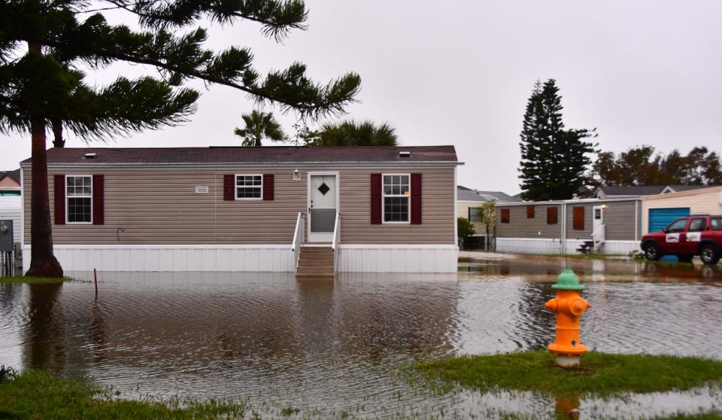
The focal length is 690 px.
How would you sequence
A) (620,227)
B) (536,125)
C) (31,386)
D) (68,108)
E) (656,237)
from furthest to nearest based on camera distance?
(536,125) > (620,227) > (656,237) > (31,386) > (68,108)

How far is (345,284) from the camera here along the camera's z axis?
1675 cm

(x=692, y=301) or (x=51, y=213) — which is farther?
(x=51, y=213)

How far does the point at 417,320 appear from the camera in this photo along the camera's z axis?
442 inches

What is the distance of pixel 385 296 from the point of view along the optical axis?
1435cm

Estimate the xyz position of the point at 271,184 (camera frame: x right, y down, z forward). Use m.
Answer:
(-2.75, -0.79, 21.22)

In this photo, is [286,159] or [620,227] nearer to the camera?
[286,159]

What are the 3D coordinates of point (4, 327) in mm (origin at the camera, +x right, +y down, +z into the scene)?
(-5390, 1781, 10500)

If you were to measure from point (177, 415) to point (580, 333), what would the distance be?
619cm

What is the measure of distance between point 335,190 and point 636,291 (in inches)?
369

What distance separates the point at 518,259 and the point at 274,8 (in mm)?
20152

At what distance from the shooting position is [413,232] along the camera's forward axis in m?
20.9

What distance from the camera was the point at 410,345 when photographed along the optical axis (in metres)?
9.07

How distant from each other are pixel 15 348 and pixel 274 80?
5282 millimetres

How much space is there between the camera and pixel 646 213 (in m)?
30.8

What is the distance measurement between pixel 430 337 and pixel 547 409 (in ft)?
12.7

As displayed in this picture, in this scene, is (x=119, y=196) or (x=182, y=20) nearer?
(x=182, y=20)

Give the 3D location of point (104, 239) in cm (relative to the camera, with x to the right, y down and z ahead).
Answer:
(-795, 92, 2155)

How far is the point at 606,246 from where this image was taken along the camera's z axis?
33.1 metres

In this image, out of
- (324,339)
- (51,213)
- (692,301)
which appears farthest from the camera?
(51,213)

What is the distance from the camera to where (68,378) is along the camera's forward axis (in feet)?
23.5

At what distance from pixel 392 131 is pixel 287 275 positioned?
14.3 metres

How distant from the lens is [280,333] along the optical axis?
1005 cm
